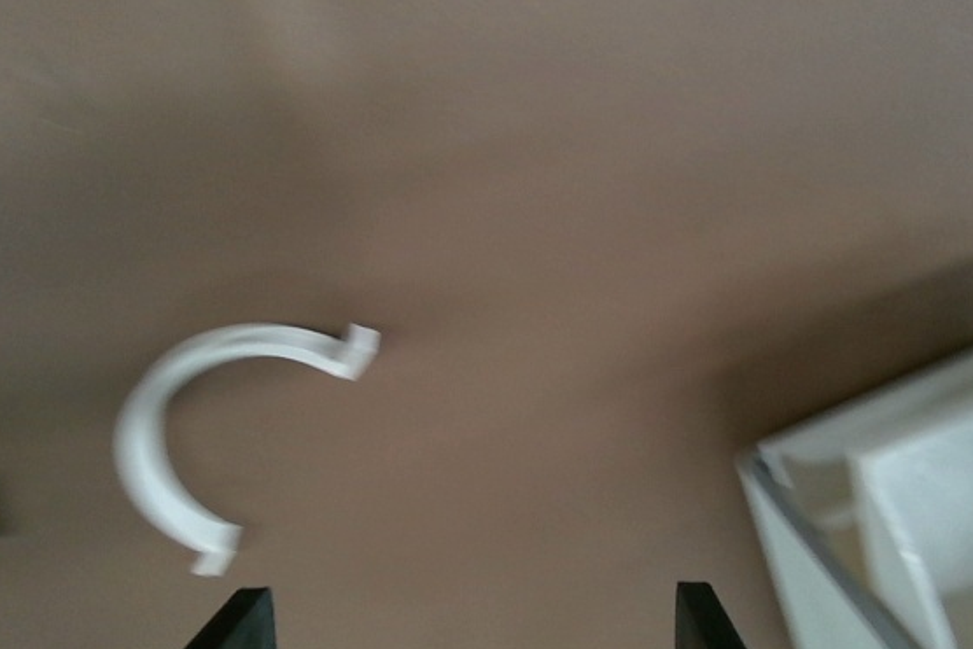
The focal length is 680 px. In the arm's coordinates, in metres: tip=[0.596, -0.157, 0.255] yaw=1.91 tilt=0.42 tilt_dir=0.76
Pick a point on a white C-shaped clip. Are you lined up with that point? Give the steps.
White C-shaped clip: at (142, 436)
Going straight down, the gripper lands at: (419, 249)
Gap right in the image ≈ -0.175 m
Gap up in the image ≈ -0.099 m
Image right, in the arm's axes = (cos(yaw), sin(yaw)) = (cos(1.91), sin(1.91)) = (-0.333, 0.943)
Image up, in the arm's axes = (-sin(yaw), cos(yaw)) = (-0.943, -0.333)
Move = gap right * image right + gap up * image up = -0.175 * (-0.333, 0.943) + (-0.099) * (-0.943, -0.333) = (0.152, -0.132) m
Target = tip + move = (0.596, -0.157) + (0.152, -0.132) = (0.748, -0.289) m
Distance to move = sqrt(0.152^2 + (-0.132)^2) = 0.201 m
Lined up (within 0.02 m)? 0.201 >= 0.02, so no
